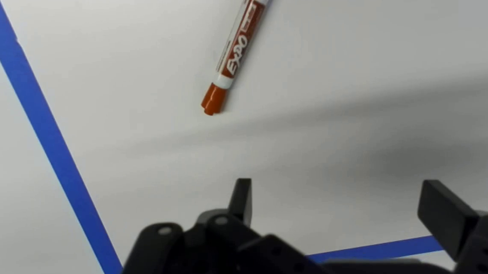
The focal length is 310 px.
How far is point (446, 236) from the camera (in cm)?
13.6
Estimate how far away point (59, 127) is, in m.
0.297
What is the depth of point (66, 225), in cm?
33.9
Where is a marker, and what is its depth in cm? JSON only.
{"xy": [232, 57], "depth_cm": 26.4}
